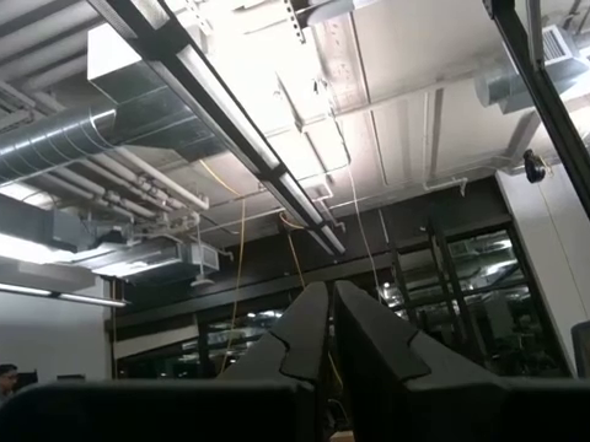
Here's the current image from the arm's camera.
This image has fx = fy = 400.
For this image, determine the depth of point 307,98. ~2.85 m
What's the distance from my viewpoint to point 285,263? ~4.82 m
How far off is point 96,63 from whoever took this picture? ~1.94 m
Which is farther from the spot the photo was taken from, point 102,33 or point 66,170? point 66,170
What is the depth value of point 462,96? ~3.09 m
